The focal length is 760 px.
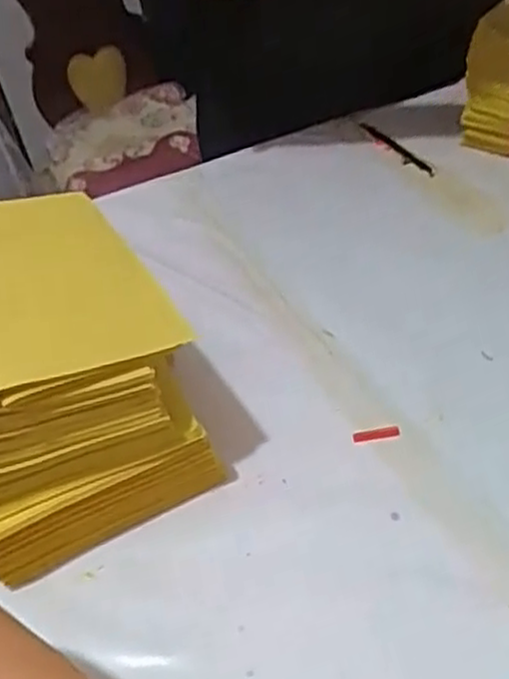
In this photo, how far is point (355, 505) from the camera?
1.637 ft

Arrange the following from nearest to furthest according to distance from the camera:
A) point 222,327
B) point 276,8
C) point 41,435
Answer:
point 41,435, point 222,327, point 276,8

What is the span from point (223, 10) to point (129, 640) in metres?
0.57

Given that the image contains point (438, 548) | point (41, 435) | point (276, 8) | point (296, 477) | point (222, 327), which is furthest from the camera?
point (276, 8)

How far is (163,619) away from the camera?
17.77 inches

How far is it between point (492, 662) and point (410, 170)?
50.9cm

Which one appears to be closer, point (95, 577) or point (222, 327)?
point (95, 577)

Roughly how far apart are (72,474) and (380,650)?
0.681 feet

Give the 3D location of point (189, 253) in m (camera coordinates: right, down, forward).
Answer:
(-0.059, -0.077, 0.687)

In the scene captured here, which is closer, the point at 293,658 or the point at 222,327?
the point at 293,658

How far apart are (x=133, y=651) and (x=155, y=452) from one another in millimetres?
115

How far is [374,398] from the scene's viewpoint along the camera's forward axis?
558 millimetres

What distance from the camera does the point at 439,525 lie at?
0.48m

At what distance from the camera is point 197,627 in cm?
44.8

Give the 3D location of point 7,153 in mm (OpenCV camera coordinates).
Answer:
(-412, -310, 1289)

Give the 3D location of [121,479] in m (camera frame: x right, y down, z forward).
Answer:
(-0.082, 0.086, 0.467)

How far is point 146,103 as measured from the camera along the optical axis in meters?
1.37

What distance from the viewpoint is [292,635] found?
44.2 cm

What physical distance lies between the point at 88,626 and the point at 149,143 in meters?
0.98

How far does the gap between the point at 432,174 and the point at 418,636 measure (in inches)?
19.18

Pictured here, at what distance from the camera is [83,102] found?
1.46 m

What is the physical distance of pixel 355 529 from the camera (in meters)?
0.49

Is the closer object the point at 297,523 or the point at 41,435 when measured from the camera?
the point at 41,435
